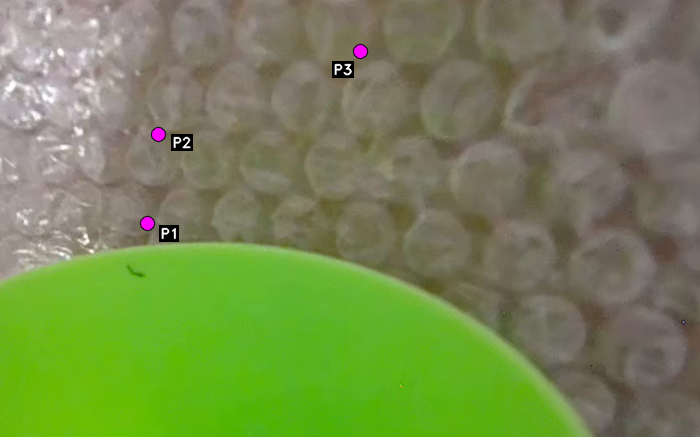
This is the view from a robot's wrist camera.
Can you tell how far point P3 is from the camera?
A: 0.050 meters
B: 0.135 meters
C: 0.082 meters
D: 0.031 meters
C

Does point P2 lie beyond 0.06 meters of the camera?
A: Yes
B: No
A

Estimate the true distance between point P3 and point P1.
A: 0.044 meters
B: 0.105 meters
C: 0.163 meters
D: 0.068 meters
A

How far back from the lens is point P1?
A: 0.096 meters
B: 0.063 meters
A

